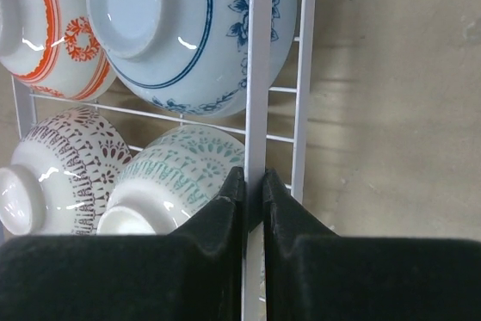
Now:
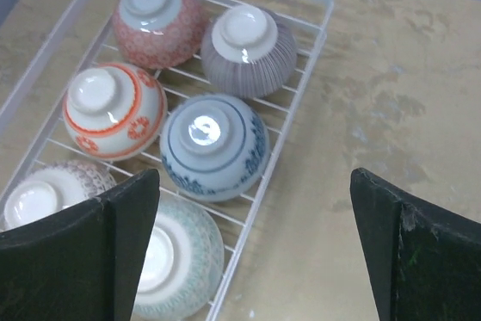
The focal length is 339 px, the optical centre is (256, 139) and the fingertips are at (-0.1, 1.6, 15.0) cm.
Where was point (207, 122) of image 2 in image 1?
out of view
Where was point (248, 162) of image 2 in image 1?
[238, 29]
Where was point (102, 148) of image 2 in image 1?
[64, 89]
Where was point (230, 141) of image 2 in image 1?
[178, 5]
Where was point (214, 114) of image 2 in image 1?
out of view
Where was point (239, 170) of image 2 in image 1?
[229, 52]
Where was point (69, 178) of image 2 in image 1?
[38, 149]
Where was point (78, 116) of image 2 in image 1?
[3, 61]
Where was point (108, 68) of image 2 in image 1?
out of view
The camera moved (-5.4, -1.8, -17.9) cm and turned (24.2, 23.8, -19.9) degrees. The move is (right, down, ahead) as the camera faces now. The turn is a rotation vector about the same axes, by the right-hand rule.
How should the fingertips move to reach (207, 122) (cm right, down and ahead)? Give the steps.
Match in image 1: out of view, so can't triangulate
Estimated depth ≈ 31.7 cm
Right of the camera = (x - centre x) × depth / focal length = (207 - 256) × 31.7 / 339 = -4.6 cm
Down from the camera = (y - centre y) × depth / focal length = (122 - 139) × 31.7 / 339 = -1.6 cm
Offset = (right, down, depth) - fingertips = (-4.6, -1.6, 31.7) - (-0.1, 1.6, 15.0) = (-4.5, -3.2, 16.7) cm
Would the fingertips close on that exact spot? no
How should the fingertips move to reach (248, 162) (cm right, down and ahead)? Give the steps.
Match in image 1: (238, 29)
Lens distortion: small
Without the rotation = (238, 29) rotated by (-24.2, -23.8, 19.9) degrees = (107, 146)
Parallax in x = 107 - 248 = -141 px
Pixels from centre = 107 - 256 = -149 px
Depth = (focal length × move right - pixels from centre × move ahead) / parallax = (339 × (-5.4) - (-149) × (-17.9)) / (-141) = (-1830.6 - 2667.1) / (-141) = -4497.7 / (-141) = 31.9 cm
Right of the camera = (x - centre x) × depth / focal length = (248 - 256) × 31.9 / 339 = -0.8 cm
Down from the camera = (y - centre y) × depth / focal length = (162 - 139) × 31.9 / 339 = 2.2 cm
Offset = (right, down, depth) - fingertips = (-0.8, 2.2, 31.9) - (-0.1, 1.6, 15.0) = (-0.7, 0.6, 16.9) cm
Would the fingertips close on that exact spot? no
